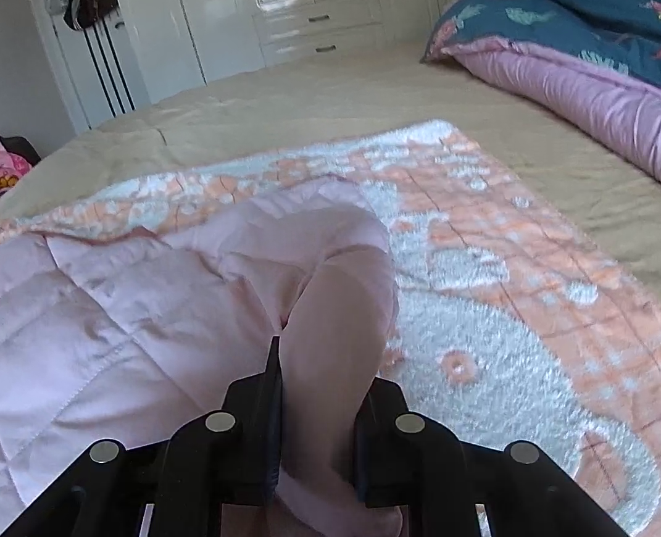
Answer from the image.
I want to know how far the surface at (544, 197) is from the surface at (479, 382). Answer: 23.0 cm
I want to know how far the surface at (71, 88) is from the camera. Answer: 236.8 cm
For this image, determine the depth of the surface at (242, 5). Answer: 184.6 cm
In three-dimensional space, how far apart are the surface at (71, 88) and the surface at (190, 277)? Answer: 338.4 cm
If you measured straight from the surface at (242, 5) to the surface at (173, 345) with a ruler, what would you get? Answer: 238.9 cm
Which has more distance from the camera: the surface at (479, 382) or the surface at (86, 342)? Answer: The surface at (479, 382)
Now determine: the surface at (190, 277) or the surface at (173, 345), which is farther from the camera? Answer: The surface at (190, 277)
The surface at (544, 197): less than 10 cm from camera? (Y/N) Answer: N
